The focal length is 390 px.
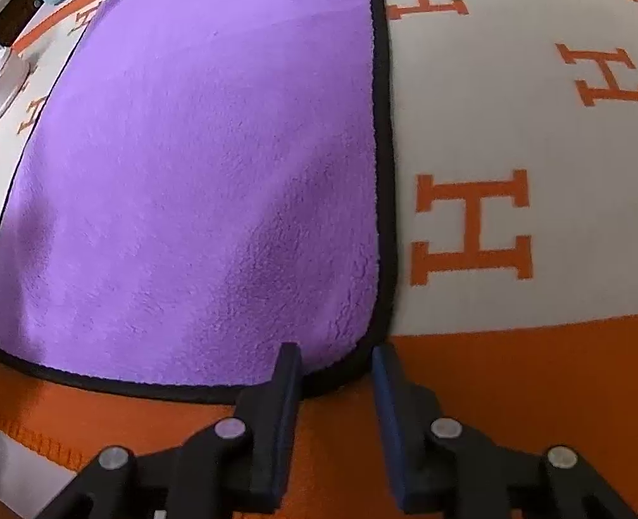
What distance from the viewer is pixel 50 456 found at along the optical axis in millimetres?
152

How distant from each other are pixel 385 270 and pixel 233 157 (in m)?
0.089

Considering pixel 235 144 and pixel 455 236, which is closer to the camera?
pixel 455 236

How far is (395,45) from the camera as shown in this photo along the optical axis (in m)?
0.175

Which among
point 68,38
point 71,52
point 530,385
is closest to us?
point 530,385

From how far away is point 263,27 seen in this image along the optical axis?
202mm

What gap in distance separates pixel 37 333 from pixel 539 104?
28.7 cm

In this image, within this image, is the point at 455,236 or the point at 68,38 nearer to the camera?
the point at 455,236

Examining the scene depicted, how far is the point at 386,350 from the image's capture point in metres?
0.115

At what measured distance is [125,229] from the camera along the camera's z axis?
0.178m

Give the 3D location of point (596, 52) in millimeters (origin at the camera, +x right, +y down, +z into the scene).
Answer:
(145, -109, 143)

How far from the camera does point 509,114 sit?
146mm

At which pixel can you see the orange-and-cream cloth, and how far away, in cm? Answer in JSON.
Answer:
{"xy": [587, 134], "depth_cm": 13.2}

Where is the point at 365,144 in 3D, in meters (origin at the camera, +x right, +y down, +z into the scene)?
(0.019, -0.047, 0.155)

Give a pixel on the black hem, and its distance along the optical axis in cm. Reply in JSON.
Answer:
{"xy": [385, 134], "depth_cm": 15.4}

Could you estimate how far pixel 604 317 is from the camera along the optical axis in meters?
0.110

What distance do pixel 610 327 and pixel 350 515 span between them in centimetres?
11.3

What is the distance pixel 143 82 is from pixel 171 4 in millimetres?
100

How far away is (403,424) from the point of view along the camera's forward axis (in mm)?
76
